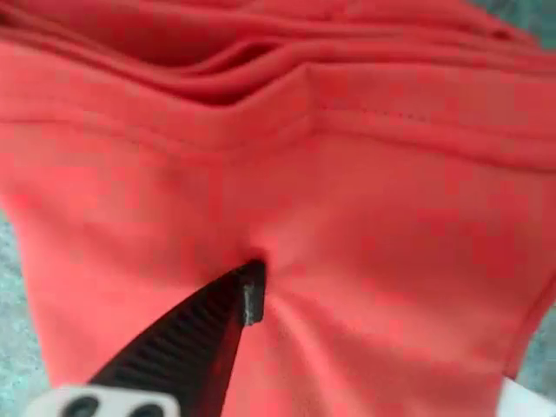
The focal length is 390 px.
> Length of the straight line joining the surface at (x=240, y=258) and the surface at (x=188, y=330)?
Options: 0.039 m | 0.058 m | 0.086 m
0.039 m
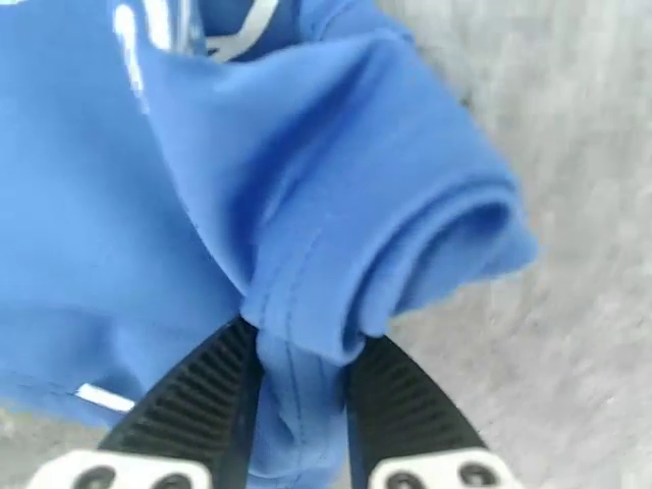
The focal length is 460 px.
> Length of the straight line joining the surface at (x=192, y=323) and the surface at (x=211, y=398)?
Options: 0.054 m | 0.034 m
0.054 m
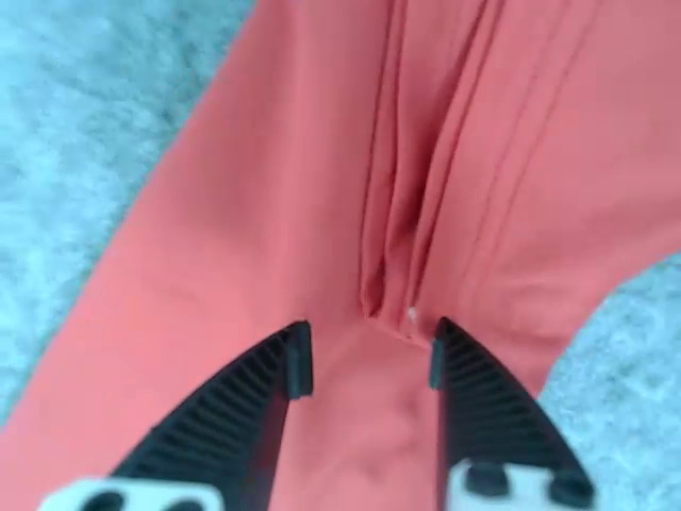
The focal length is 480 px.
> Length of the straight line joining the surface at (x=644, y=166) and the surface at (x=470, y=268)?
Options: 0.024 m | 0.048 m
0.048 m
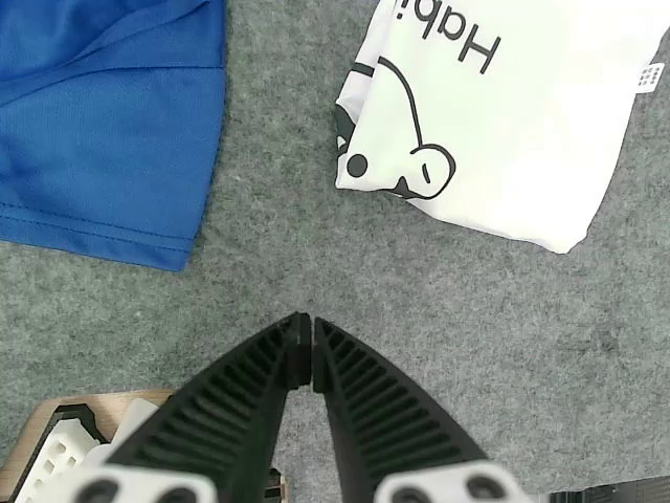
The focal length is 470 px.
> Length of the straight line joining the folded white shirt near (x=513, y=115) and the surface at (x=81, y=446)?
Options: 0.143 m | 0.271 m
0.271 m
